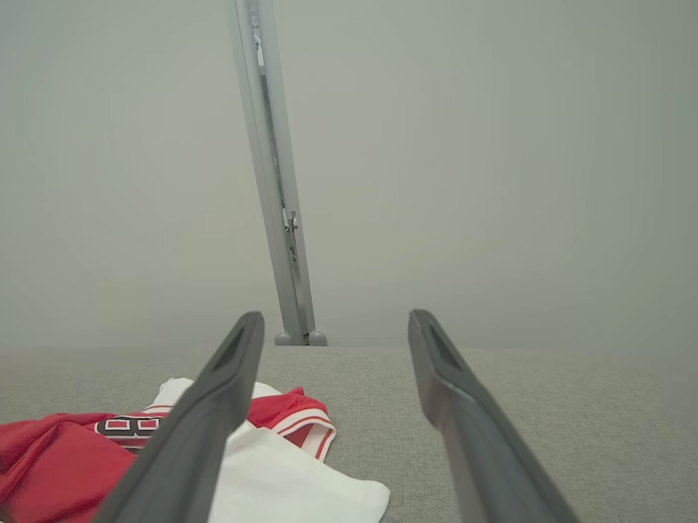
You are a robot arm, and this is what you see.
measured depth of the spot at pixel column 417, row 103: 58.7cm
Euclidean the spot at pixel column 81, row 301–the spot at pixel column 630, row 81: 113.6cm
farther from viewpoint the spot at pixel column 244, row 266 vs the spot at pixel column 463, row 459: the spot at pixel column 244, row 266
which farther the spot at pixel column 81, row 301 vs the spot at pixel column 580, row 65: the spot at pixel column 81, row 301
camera-nearest of the spot at pixel column 3, row 130 and the spot at pixel column 630, row 81: the spot at pixel column 630, row 81
